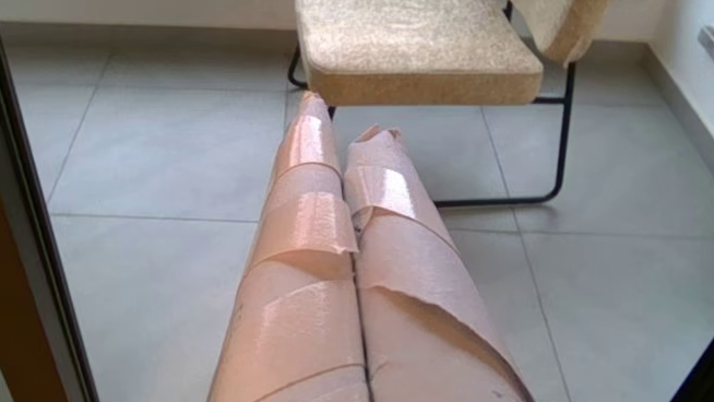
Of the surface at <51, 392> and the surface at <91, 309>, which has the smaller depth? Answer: The surface at <51, 392>.
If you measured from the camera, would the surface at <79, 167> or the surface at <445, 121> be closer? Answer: The surface at <79, 167>.
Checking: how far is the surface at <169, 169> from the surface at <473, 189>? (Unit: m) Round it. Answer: ~0.8 m.
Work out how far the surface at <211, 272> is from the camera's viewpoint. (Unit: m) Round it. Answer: ~1.6 m.
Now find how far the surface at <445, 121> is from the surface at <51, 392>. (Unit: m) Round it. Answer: ~1.5 m.
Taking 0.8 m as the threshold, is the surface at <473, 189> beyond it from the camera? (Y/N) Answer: Y.
